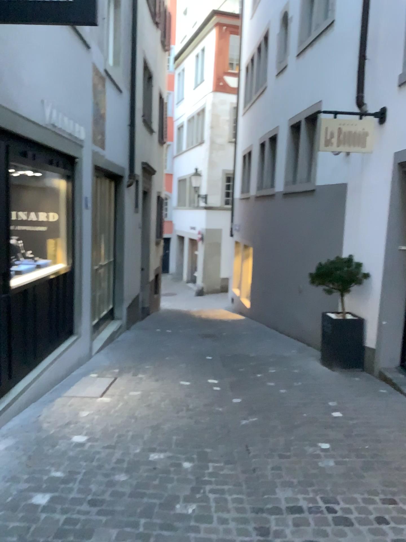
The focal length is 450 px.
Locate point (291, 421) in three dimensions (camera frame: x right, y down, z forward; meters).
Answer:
(0.77, 1.33, 3.87)

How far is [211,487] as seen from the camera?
2.71m

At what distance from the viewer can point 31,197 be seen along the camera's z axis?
4008 mm

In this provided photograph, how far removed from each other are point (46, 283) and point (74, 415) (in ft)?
4.44

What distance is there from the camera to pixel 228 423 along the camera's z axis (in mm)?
3803

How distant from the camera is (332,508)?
251cm

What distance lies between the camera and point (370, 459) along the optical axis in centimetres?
313

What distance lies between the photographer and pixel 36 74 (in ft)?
12.6

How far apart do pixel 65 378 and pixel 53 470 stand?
210cm

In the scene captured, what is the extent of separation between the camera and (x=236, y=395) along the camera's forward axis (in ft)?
15.0

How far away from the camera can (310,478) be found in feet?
9.32

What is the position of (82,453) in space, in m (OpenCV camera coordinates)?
(-0.80, 1.26, 3.03)

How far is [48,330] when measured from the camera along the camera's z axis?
15.1ft

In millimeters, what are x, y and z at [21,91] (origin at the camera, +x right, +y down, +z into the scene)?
(-1426, -1369, 3572)

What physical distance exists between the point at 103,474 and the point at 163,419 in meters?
1.07

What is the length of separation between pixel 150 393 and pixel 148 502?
6.56 ft
